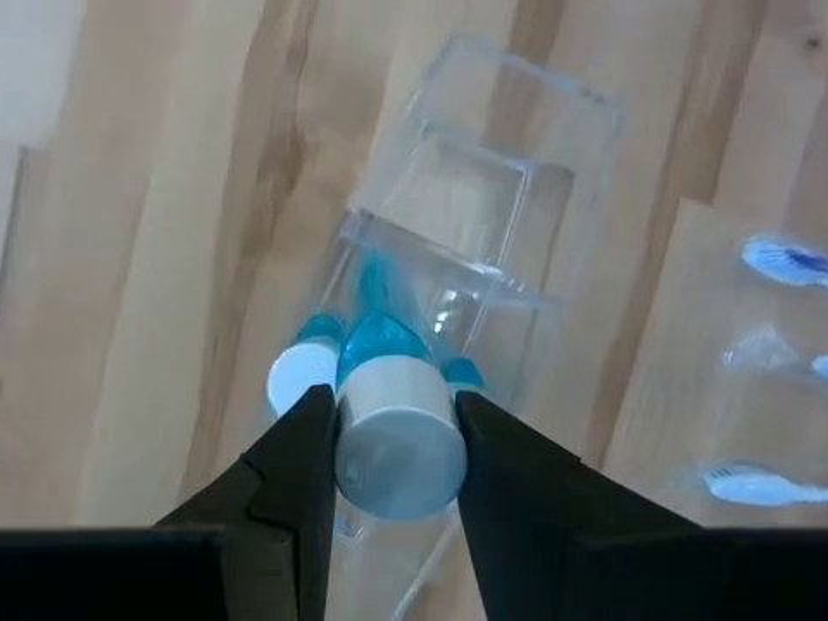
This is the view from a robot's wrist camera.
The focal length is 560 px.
For a time-of-flight sensor at the lens, would the toothbrush at [744, 483] or the white cap at [399, 445] return its echo earlier? Pick the toothbrush at [744, 483] or the white cap at [399, 445].
[A] the toothbrush
[B] the white cap
=> [B]
Which direction, left or right, in the image should the white cap at [399, 445] be carried to place it onto the toothbrush at [744, 483]?
[A] left
[B] right
=> [B]
If the toothbrush at [744, 483] and the white cap at [399, 445] swapped places, which way would the white cap at [399, 445] have to move across the image, right or left?
[A] right
[B] left
=> [A]
Advising a photographer using on-camera flash on two matching objects: which risks being underexposed, the toothbrush at [744, 483] or the white cap at [399, 445]?
[A] the toothbrush
[B] the white cap
=> [A]
